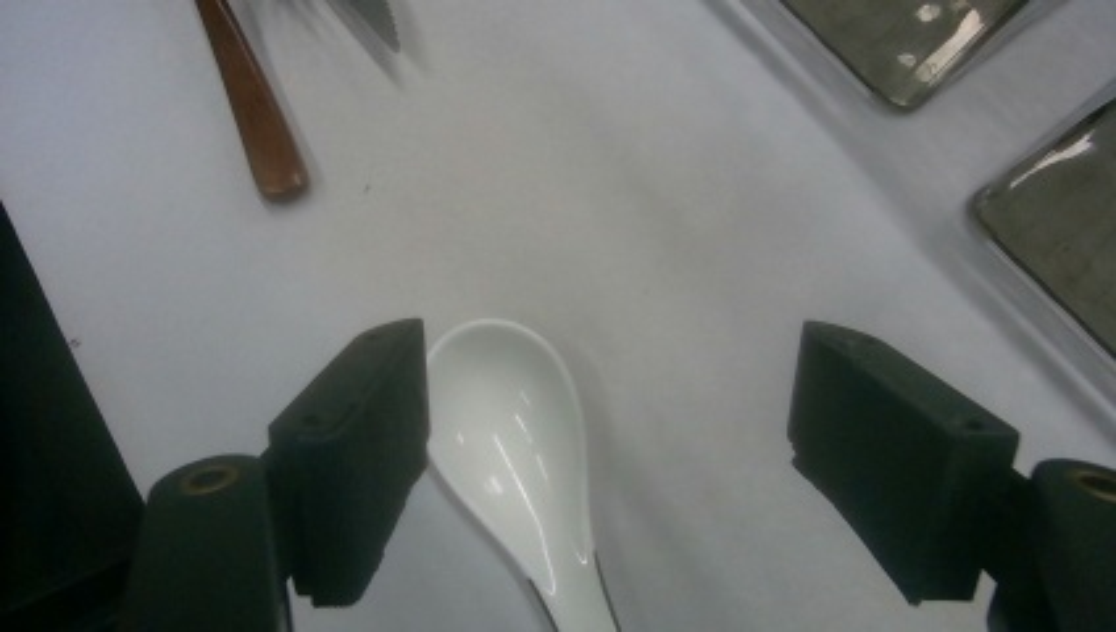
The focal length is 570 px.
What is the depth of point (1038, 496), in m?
0.061
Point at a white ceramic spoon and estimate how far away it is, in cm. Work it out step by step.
Location: (506, 448)
Edges: (488, 322), (530, 580)
Apparent size = sqrt((530 - 488)^2 + (580 - 322)^2) = 261 px
Real size ≈ 7.0 cm
Depth = focal length * real size / apparent size = 570 * 7.0 / 261 = 15.3 cm
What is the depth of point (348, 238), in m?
0.182
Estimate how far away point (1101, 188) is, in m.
0.188
